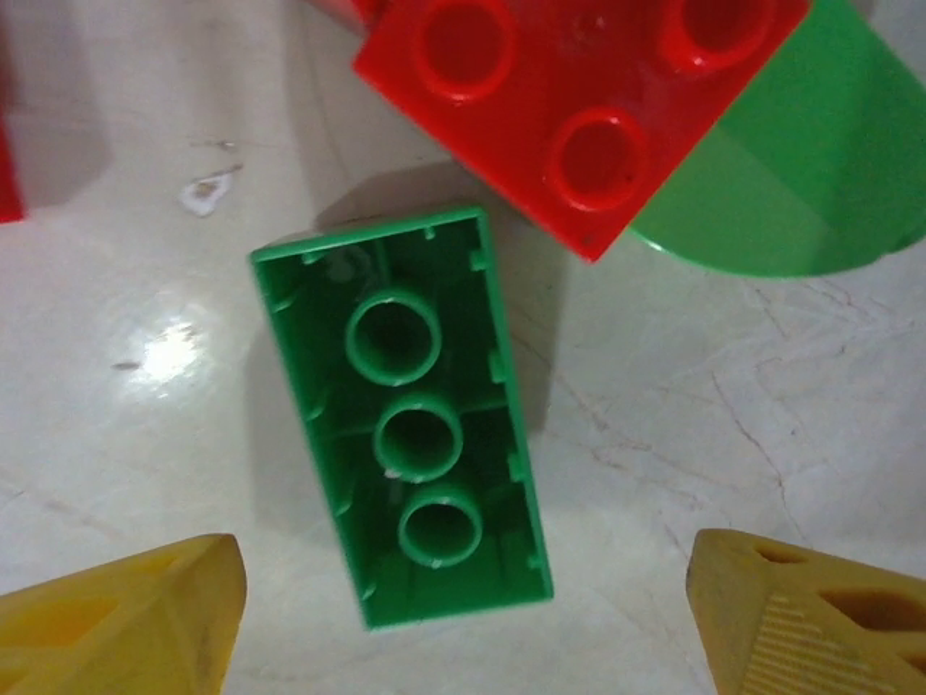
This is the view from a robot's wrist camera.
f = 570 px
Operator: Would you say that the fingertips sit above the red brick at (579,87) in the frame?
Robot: no
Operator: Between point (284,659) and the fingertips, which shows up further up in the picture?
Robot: the fingertips
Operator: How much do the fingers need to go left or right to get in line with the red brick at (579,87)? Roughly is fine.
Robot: right by 1 cm
